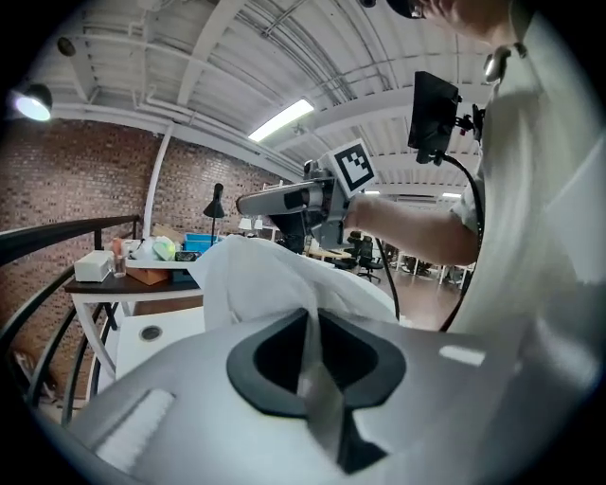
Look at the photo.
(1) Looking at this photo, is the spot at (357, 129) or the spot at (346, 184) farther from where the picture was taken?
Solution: the spot at (357, 129)
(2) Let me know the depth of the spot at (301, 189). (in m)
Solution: about 0.17 meters
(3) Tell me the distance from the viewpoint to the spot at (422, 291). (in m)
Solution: about 2.92 meters
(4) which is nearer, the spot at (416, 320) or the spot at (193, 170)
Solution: the spot at (416, 320)
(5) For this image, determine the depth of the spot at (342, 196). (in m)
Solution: about 0.18 meters
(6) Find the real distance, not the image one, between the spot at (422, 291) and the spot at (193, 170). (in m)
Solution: about 5.61 meters
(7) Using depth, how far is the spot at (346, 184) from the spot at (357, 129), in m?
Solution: about 2.85 meters
